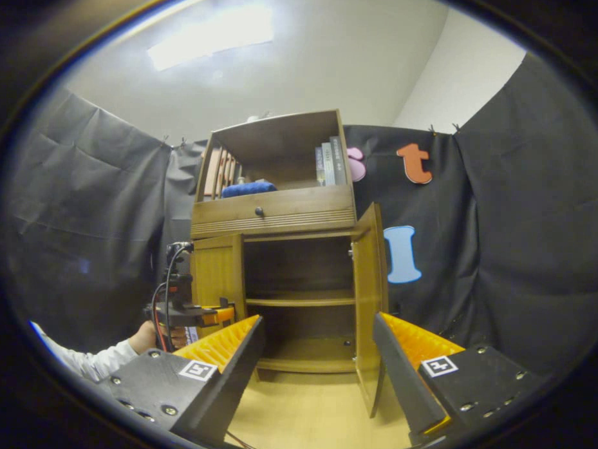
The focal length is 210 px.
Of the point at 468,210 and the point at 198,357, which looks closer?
the point at 198,357

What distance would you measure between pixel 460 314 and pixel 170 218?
1788mm

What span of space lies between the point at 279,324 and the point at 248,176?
3.206 feet

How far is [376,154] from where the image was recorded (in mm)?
1135

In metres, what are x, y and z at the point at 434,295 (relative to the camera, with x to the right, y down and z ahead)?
(0.705, 0.421, 0.856)

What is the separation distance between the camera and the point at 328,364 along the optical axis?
0.550 m

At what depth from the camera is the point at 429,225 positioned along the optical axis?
0.958 metres

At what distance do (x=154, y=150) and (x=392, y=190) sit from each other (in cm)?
152.9

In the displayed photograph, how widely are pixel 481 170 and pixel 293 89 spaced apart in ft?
7.605

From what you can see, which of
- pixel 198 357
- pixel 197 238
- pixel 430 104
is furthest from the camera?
pixel 430 104

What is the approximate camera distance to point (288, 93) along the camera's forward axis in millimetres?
2155

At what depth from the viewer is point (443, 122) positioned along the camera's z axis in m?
1.320

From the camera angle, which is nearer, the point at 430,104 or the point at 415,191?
the point at 415,191

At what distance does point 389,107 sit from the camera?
2.354 m

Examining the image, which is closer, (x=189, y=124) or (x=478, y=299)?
(x=478, y=299)

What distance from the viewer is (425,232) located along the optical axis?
3.123ft

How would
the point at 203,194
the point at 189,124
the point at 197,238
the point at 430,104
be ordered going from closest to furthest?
1. the point at 197,238
2. the point at 203,194
3. the point at 430,104
4. the point at 189,124

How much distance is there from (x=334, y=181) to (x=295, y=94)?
221.3 centimetres

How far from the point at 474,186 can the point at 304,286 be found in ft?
3.964

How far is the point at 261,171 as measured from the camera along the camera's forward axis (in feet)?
3.997

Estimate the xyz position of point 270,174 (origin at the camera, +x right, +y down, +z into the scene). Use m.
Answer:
(-0.176, -0.337, 1.198)

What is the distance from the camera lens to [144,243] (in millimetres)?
845

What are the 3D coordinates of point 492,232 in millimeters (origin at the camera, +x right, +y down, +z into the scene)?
(1029, 34, 746)
